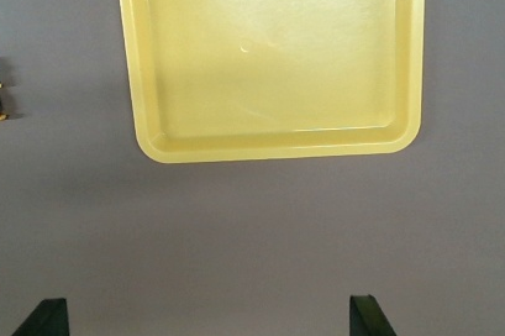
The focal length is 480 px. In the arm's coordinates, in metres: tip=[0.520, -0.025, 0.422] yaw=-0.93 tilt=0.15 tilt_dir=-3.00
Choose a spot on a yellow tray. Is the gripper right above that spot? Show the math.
Yellow tray: pixel (272, 35)
Where the gripper would land: (253, 94)
Error right in the image ≈ 0.021 m
Error up in the image ≈ 0.069 m
Image right, in the arm's axes = (cos(yaw), sin(yaw)) = (cos(-0.93), sin(-0.93)) = (0.598, -0.802)
Image up, in the arm's axes = (-sin(yaw), cos(yaw)) = (0.802, 0.598)
Move = error right × image right + error up × image up = 0.021 × (0.598, -0.802) + 0.069 × (0.802, 0.598) = (0.068, 0.024) m
New position = tip + move = (0.520, -0.025) + (0.068, 0.024) = (0.588, -0.001) m
Distance to move = √(0.068² + 0.024²) = 0.072 m
Lined up (within 0.02 m)? 0.072 ≥ 0.02, so no
